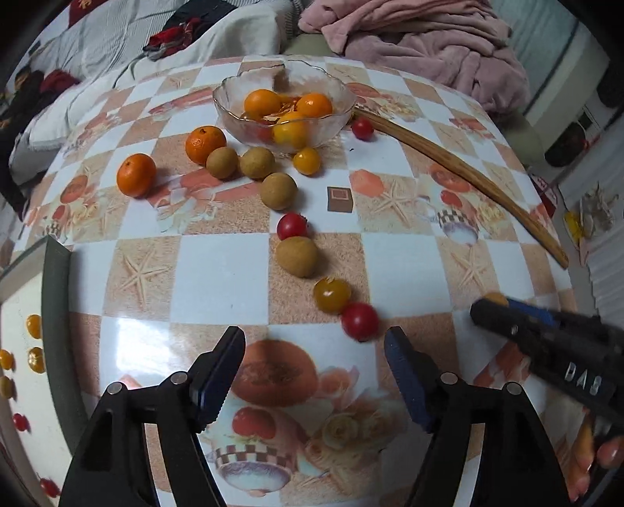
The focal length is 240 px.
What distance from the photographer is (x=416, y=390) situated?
71 mm

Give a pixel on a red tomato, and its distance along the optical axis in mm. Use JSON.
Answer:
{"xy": [359, 321], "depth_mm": 130}

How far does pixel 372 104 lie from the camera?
249mm

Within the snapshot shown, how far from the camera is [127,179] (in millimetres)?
142

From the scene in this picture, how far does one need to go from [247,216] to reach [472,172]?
0.24 m

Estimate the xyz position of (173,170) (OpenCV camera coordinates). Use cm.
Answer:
(-12.7, -8.7, 17.8)

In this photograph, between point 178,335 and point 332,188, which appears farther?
point 332,188

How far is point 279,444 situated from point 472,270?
0.19 meters

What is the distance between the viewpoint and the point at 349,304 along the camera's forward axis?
139 mm

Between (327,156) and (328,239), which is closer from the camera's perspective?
(328,239)

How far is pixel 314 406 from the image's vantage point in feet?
0.41

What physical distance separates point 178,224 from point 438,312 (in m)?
0.20

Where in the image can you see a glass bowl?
(343, 101)

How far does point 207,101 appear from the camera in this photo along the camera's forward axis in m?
0.22

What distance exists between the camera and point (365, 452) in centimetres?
11.4

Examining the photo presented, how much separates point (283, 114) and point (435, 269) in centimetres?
18.6

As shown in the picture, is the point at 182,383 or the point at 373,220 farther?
the point at 373,220

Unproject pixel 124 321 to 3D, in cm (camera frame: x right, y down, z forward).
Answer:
(-13.2, 3.8, 12.6)

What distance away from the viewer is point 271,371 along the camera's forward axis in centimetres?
12.9

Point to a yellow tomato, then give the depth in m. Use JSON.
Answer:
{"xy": [332, 295], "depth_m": 0.134}
